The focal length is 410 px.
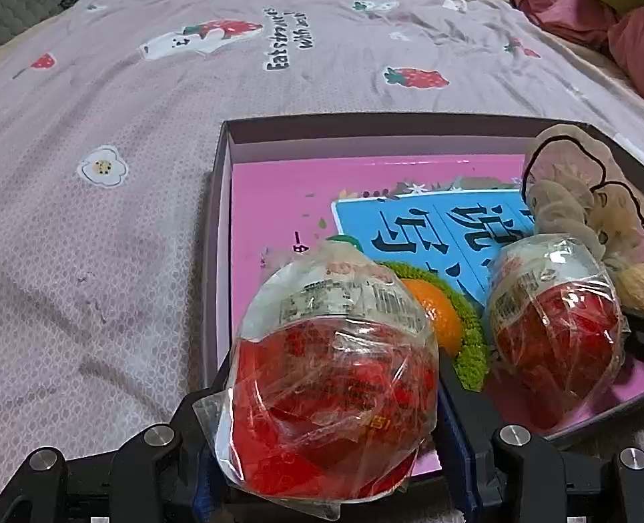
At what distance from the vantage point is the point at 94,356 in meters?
0.156

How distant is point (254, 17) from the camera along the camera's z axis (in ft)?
1.688

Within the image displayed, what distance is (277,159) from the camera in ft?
0.867

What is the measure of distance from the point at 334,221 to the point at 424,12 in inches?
22.91

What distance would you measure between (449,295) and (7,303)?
20.9 centimetres

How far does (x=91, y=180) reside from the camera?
22.7cm

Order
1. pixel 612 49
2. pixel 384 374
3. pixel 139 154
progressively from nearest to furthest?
pixel 384 374 < pixel 139 154 < pixel 612 49

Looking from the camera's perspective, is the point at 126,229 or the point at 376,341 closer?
the point at 376,341

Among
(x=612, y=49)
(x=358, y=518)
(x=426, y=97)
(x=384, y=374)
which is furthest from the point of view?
(x=612, y=49)

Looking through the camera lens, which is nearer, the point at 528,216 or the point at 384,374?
the point at 384,374

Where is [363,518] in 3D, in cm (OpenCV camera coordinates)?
(1.2, 8.2, 11.3)

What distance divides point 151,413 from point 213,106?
0.257 m

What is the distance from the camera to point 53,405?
136 millimetres

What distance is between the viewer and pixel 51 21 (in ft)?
1.837

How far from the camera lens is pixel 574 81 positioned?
0.455 m

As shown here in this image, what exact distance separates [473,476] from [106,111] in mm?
352

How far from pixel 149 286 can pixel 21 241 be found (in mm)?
91

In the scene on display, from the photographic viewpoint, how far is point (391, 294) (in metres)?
0.092

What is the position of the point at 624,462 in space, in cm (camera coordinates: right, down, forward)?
(5.8, 4.0, 5.7)

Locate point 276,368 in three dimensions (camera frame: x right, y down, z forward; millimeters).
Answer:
(-9, 22, 81)

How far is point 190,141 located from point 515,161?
0.241 meters

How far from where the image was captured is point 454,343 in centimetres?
13.7

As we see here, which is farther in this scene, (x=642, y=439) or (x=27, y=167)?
(x=27, y=167)
